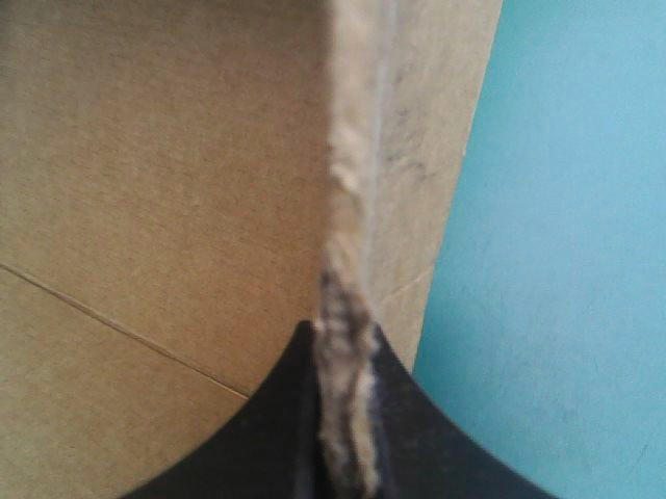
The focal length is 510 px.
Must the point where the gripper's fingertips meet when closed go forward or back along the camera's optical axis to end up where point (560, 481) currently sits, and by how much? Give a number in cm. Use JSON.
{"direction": "forward", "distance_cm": 21.1}

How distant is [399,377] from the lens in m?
0.092

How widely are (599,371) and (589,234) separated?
9.9 cm

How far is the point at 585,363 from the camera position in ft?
1.164

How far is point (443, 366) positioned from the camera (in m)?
0.375

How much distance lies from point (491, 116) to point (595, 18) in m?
0.128

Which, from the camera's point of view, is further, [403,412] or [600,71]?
[600,71]

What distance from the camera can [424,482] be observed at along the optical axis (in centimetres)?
6.2

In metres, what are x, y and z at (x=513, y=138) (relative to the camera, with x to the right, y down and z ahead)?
(0.150, -0.072, 0.427)

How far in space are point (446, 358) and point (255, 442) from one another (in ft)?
1.069

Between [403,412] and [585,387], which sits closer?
[403,412]

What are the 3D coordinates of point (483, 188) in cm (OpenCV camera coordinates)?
(12.3, -3.0, 41.7)

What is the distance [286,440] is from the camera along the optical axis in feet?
0.238

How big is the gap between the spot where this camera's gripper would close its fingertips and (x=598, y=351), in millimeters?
300

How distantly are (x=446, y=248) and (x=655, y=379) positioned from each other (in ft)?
0.528

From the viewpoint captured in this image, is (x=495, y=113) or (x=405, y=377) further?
(x=495, y=113)

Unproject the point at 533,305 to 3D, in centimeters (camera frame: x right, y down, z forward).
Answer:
(14.6, 5.8, 37.6)

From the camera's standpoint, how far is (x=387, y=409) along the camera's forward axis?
8.2 cm

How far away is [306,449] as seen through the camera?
0.233 ft

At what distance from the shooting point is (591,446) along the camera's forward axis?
336 millimetres

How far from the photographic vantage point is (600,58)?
17.11 inches

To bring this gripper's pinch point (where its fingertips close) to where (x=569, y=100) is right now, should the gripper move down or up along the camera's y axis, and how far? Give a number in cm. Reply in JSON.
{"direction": "up", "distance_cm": 13.6}

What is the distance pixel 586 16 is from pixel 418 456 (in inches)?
19.17

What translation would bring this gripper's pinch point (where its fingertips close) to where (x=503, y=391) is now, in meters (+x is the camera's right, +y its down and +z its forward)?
(0.118, 0.084, 0.238)

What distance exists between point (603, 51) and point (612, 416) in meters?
0.292
